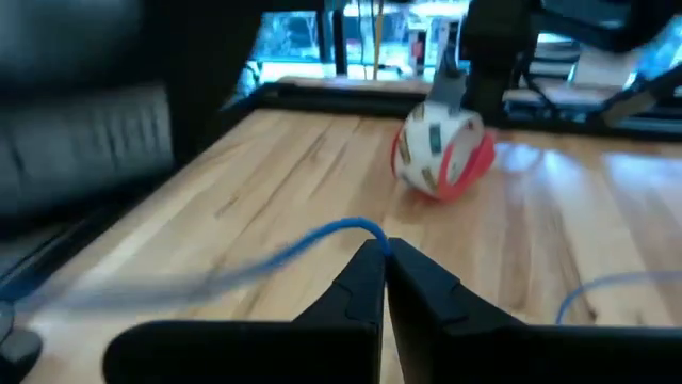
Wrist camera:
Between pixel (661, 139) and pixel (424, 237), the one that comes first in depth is pixel (424, 237).
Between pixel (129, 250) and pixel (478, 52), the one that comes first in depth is pixel (129, 250).
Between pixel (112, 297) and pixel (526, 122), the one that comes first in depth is pixel (112, 297).
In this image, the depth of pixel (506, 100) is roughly 498 millimetres.
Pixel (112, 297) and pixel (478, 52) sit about 477 millimetres from each other.
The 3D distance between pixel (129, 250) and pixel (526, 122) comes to 495 millimetres.
